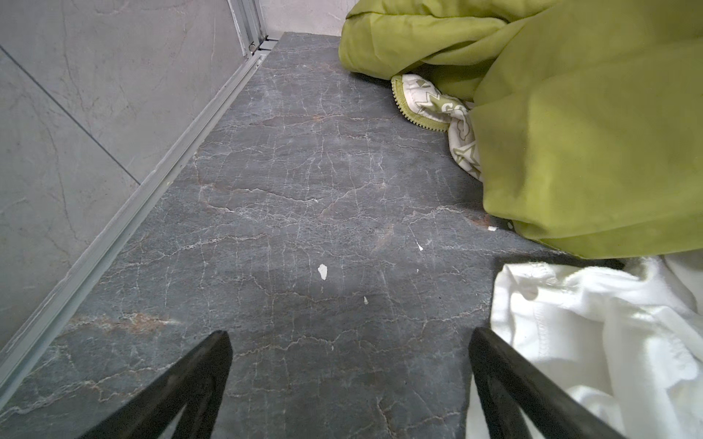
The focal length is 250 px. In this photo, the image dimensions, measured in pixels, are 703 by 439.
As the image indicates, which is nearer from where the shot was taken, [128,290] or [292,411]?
[292,411]

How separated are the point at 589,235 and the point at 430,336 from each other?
99 millimetres

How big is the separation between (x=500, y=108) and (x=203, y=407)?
0.644 ft

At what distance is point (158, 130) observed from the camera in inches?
11.00

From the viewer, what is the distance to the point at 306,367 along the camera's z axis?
0.14m

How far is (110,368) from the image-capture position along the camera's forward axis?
0.14m

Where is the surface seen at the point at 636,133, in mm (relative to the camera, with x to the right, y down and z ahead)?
(115, -28, 99)

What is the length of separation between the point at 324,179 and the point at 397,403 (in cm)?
15.3

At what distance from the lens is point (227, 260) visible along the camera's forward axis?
6.84 inches

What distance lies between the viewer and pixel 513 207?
135mm

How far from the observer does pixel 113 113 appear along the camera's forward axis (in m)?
0.23

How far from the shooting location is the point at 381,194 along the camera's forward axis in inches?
8.01

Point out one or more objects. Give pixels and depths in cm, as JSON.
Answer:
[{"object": "olive-green printed garment", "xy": [593, 145], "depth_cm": 10.9}, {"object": "white garment", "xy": [593, 334], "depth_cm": 12.4}]

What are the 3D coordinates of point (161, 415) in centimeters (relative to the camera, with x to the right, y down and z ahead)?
(-4.4, 4.5, 5.7)

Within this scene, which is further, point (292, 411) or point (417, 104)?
point (417, 104)

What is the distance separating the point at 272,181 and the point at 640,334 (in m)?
0.23

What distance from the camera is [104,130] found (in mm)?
229

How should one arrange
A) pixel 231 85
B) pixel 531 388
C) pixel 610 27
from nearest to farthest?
1. pixel 531 388
2. pixel 610 27
3. pixel 231 85
